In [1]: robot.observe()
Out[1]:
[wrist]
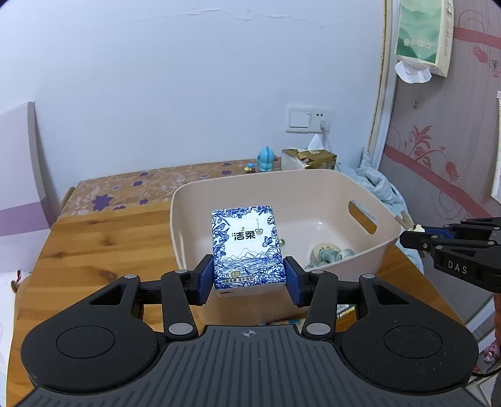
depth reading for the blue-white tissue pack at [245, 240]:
15 cm
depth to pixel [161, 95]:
56 cm
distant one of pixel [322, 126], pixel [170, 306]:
pixel [322, 126]
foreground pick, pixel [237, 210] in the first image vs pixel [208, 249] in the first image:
pixel [237, 210] in the first image
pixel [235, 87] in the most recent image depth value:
61 cm
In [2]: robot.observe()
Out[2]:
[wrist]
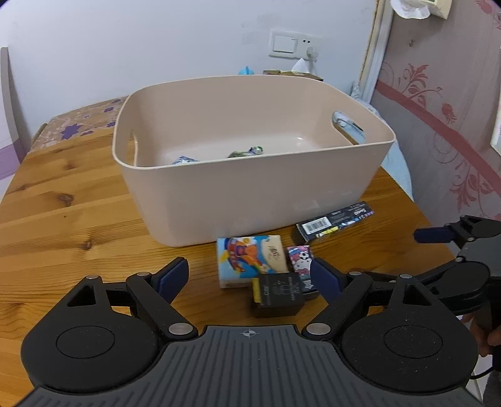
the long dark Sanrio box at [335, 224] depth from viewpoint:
25 cm
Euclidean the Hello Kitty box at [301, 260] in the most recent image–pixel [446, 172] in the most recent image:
65 cm
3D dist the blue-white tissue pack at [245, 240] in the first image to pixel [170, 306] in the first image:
8 cm
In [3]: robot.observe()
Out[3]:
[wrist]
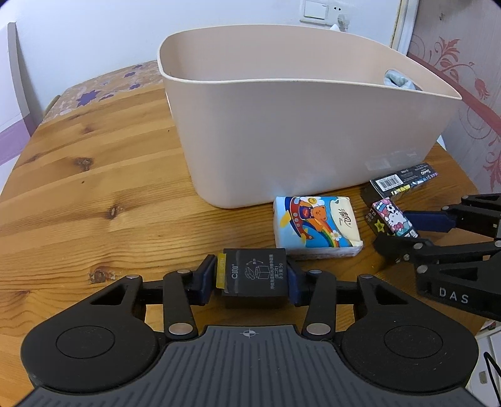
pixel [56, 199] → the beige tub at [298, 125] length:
27 cm
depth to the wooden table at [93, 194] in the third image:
21 cm
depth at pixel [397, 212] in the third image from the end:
65 cm
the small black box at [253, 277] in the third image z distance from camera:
13 cm
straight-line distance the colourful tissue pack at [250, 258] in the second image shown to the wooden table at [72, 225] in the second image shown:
24 cm
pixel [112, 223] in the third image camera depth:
19 cm
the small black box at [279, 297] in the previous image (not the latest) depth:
18 cm
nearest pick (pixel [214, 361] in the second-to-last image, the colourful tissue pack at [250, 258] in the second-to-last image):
pixel [214, 361] in the second-to-last image
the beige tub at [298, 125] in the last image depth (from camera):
13 cm
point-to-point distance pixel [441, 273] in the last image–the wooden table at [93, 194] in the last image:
30 cm
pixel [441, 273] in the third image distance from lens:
9 cm
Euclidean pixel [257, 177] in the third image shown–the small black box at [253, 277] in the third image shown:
7 cm
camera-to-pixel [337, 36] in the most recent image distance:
26 cm
